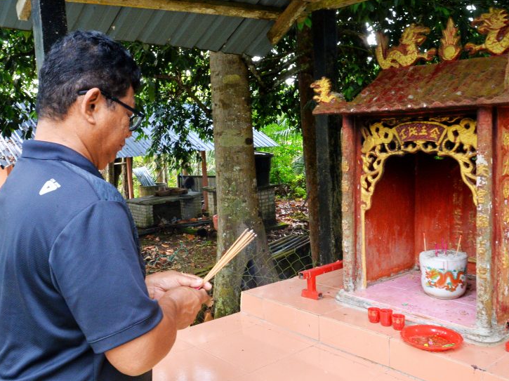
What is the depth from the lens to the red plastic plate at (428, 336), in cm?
302.0
